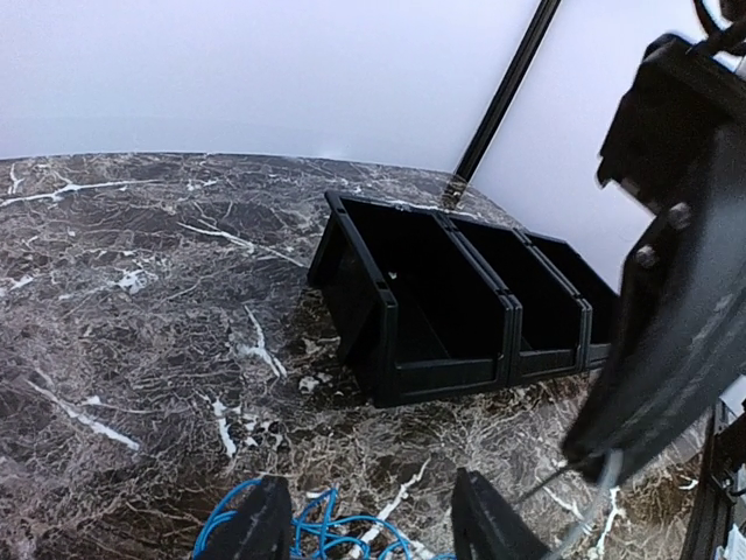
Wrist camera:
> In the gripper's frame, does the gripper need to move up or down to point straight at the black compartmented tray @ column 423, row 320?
down
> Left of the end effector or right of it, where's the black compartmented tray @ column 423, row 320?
right
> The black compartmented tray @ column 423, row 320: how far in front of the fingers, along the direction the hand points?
266 mm
